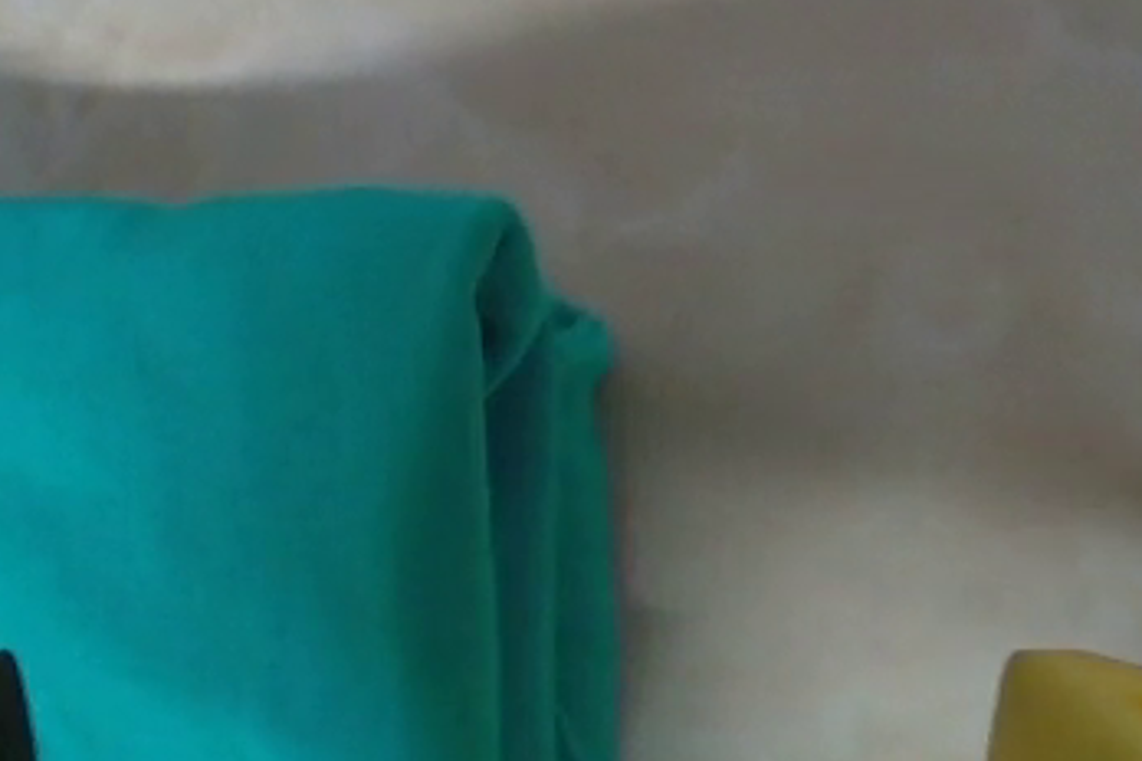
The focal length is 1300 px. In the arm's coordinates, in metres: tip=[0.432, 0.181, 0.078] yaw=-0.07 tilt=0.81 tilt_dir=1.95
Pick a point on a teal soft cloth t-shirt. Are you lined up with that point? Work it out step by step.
Teal soft cloth t-shirt: at (251, 464)
Where the gripper would land if it went straight down: (735, 663)
Gap right in the picture ≈ -0.035 m
Gap up in the picture ≈ 0.021 m
Picture right, in the arm's axes = (cos(yaw), sin(yaw)) = (cos(-0.07), sin(-0.07)) = (0.998, -0.070)
Picture up, in the arm's axes = (-sin(yaw), cos(yaw)) = (0.070, 0.998)
Move = gap right × picture right + gap up × picture up = -0.035 × (0.998, -0.070) + 0.021 × (0.070, 0.998) = (-0.033, 0.023) m
Target = tip + move = (0.432, 0.181) + (-0.033, 0.023) = (0.399, 0.204) m
Distance to move = √((-0.033)² + 0.023²) = 0.040 m
Lined up (within 0.02 m)? 0.040 ≥ 0.02, so no
